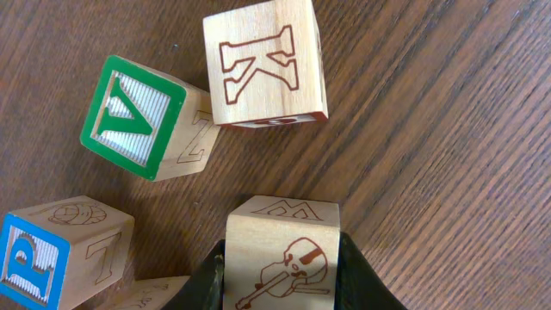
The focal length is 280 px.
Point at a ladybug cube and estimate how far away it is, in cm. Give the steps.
Location: (281, 229)
Edges: (226, 252), (337, 257)
Span in the image = √((337 - 226)² + (257 - 252)²) = 111 px
Real span ≈ 3.1 cm
Depth = focal length × real span / span in the image = 280 × 3.1 / 111 = 7.8 cm
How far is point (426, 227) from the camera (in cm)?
9.3
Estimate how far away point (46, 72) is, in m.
0.131
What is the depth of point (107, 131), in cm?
8.7
